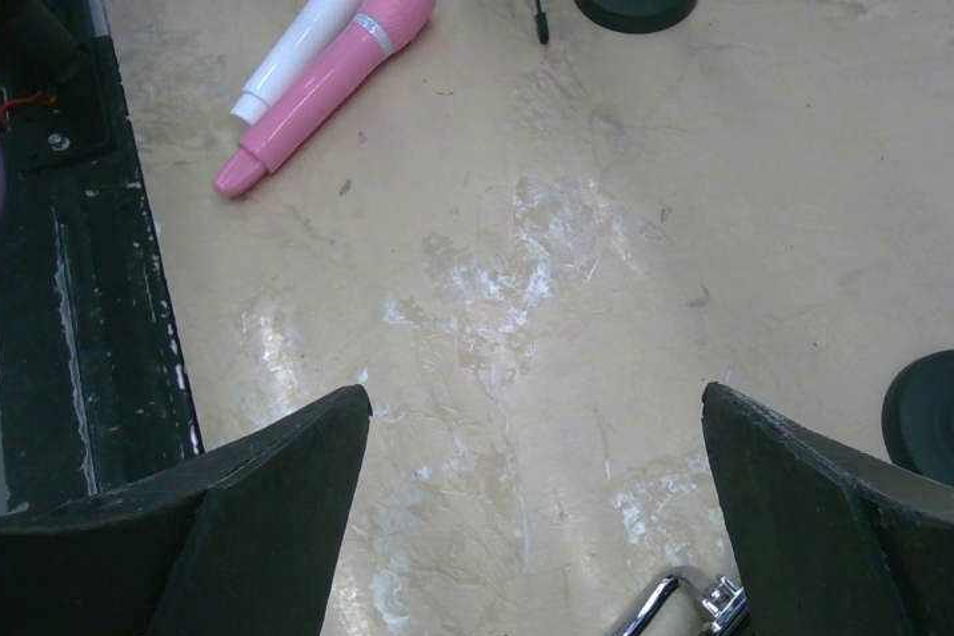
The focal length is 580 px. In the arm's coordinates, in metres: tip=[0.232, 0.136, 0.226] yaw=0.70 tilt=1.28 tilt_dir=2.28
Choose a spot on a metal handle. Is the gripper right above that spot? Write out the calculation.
Metal handle: at (650, 606)
Where the gripper would land: (543, 534)
Error right in the picture ≈ 0.059 m
Error up in the picture ≈ -0.038 m
Picture right, in the arm's axes = (cos(yaw), sin(yaw)) = (cos(0.70), sin(0.70)) = (0.765, 0.644)
Picture up, in the arm's axes = (-sin(yaw), cos(yaw)) = (-0.644, 0.765)
Move = error right * picture right + error up * picture up = 0.059 * (0.765, 0.644) + (-0.038) * (-0.644, 0.765) = (0.070, 0.009) m
Goal = tip + move = (0.232, 0.136) + (0.070, 0.009) = (0.302, 0.145) m
Length of the move = sqrt(0.070^2 + 0.009^2) = 0.071 m
Lined up (within 0.02 m)? 0.071 >= 0.02, so no
